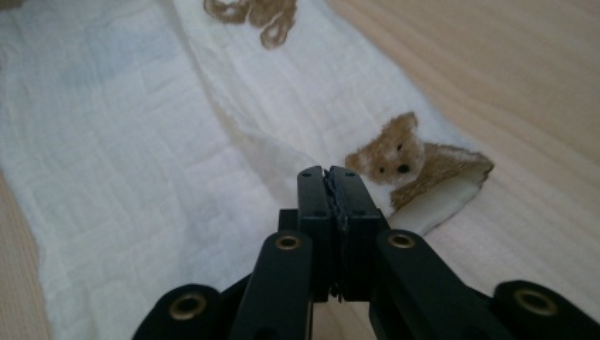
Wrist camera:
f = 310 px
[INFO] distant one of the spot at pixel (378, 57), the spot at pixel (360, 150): spot at pixel (378, 57)
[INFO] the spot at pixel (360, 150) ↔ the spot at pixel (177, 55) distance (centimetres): 13.0
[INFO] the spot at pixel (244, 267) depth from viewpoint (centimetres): 10.9
